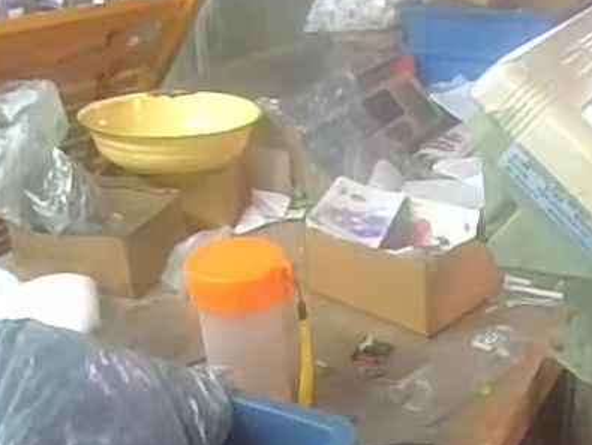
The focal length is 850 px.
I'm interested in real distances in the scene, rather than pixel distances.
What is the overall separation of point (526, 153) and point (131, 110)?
24.14 inches

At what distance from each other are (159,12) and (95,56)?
115mm

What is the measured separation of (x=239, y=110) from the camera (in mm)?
1051

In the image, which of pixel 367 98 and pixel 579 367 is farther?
pixel 367 98

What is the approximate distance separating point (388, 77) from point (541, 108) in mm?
787

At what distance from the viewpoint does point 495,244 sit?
1.804ft

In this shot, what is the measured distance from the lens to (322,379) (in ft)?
2.284

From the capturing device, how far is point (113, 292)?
0.833 m

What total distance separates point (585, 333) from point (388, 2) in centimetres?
94.0

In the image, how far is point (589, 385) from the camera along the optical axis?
0.636 m

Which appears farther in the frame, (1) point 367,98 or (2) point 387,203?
(1) point 367,98

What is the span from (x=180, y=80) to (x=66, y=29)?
0.347 metres

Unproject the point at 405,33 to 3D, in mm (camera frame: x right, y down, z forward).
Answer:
(190, -328, 1481)

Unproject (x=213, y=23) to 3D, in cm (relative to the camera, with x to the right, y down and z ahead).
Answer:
(-14.6, -35.3, 151.8)

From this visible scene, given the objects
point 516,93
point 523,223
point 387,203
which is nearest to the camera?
point 516,93

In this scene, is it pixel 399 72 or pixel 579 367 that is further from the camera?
pixel 399 72

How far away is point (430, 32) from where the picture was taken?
55.75 inches

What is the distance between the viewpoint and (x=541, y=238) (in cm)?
53.3

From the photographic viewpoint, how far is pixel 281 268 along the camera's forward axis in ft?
1.940

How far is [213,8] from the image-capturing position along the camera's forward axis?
150.8cm

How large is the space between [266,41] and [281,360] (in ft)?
3.317

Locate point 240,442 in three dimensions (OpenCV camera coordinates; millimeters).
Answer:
(-35, 137, 523)

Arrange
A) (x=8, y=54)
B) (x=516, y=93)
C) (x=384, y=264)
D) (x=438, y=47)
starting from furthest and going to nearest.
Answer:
(x=438, y=47), (x=8, y=54), (x=384, y=264), (x=516, y=93)
